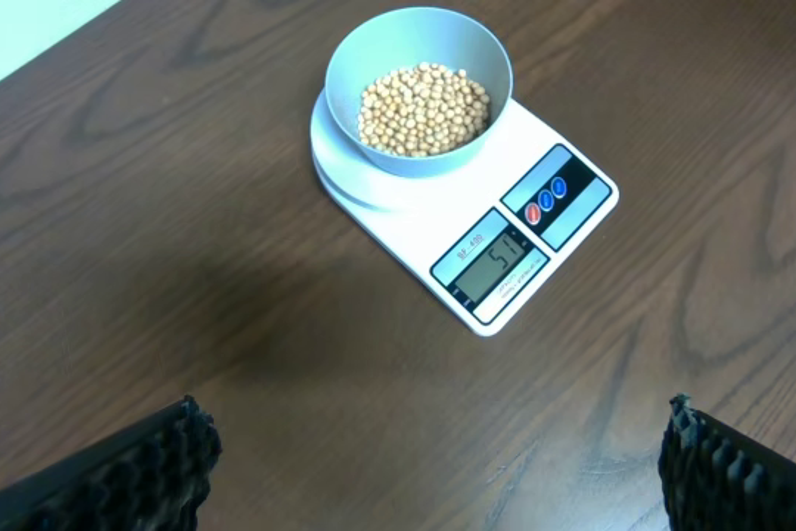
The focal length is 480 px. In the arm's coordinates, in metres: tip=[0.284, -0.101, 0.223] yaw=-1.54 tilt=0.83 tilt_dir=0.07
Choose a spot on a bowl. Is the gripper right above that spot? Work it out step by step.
Bowl: at (347, 61)
Where the gripper would land: (451, 446)
Error right in the picture ~ -0.070 m
Error up in the picture ~ 0.243 m
Picture right, in the arm's axes = (cos(yaw), sin(yaw)) = (cos(-1.54), sin(-1.54)) = (0.031, -1.000)
Picture up, in the arm's axes = (-sin(yaw), cos(yaw)) = (1.000, 0.031)
Move = error right * picture right + error up * picture up = -0.070 * (0.031, -1.000) + 0.243 * (1.000, 0.031) = (0.241, 0.078) m
New position = tip + move = (0.284, -0.101) + (0.241, 0.078) = (0.525, -0.023) m
Distance to move = sqrt(0.241**2 + 0.078**2) = 0.253 m
Lined up (within 0.02 m)? 0.253 >= 0.02, so no
